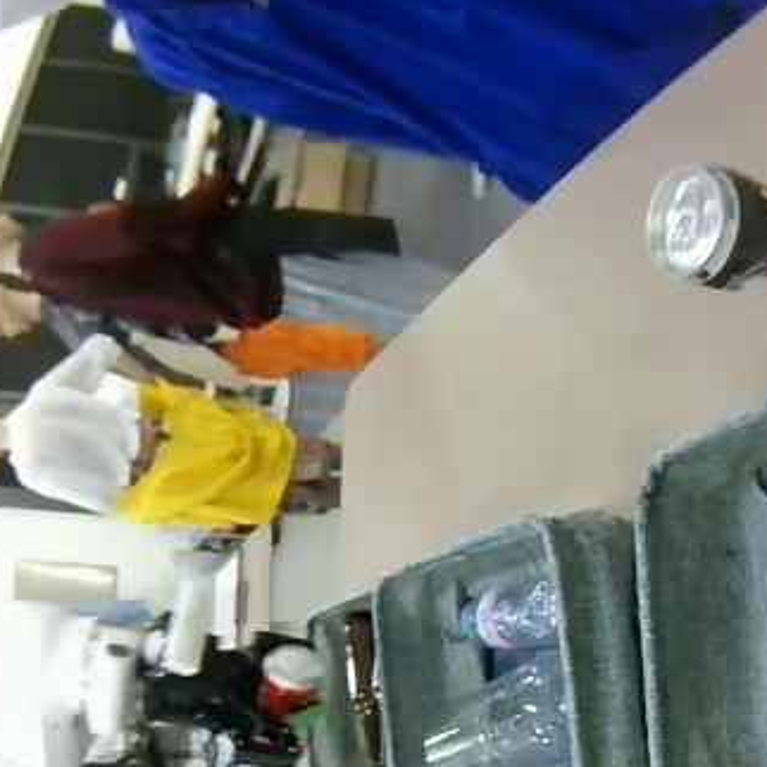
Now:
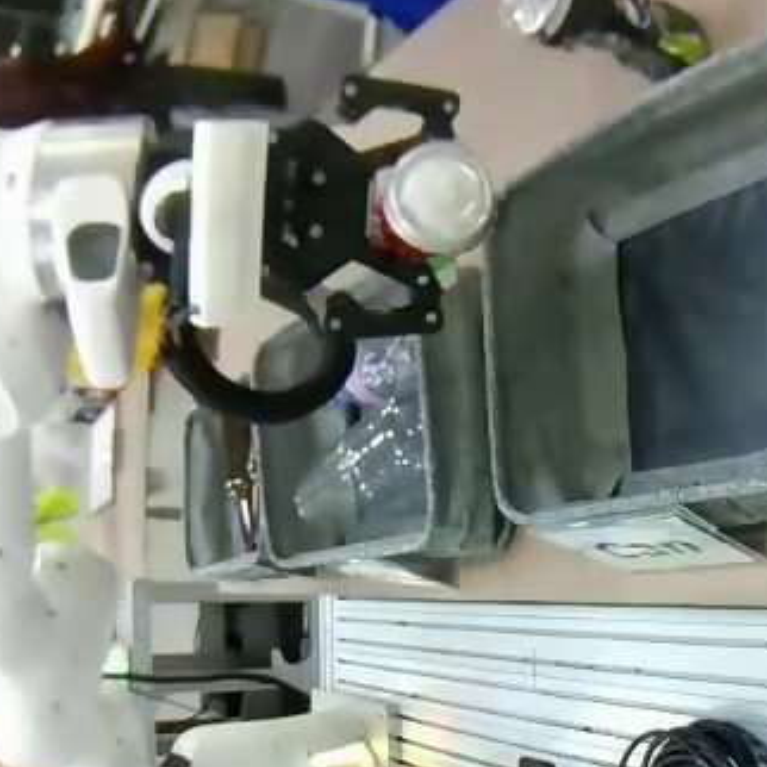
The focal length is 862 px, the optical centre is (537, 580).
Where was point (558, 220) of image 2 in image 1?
[721, 481]
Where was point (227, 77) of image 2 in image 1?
[337, 221]
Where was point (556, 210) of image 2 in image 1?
[718, 472]
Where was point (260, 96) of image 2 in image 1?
[373, 239]
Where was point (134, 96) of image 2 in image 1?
[242, 243]
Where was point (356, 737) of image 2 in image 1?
out of view
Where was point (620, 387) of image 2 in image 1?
out of view
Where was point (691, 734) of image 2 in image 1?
out of view
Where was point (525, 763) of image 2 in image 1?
out of view
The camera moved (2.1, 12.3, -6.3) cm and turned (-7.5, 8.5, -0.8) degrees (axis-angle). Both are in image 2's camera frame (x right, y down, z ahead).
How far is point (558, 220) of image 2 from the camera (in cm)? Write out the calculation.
In image 1: (721, 481)
Lens distortion: too large to triangulate
Depth ≈ 54.6 cm
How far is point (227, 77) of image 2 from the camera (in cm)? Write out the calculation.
In image 1: (337, 221)
Lens distortion: too large to triangulate
Depth ≈ 194.9 cm
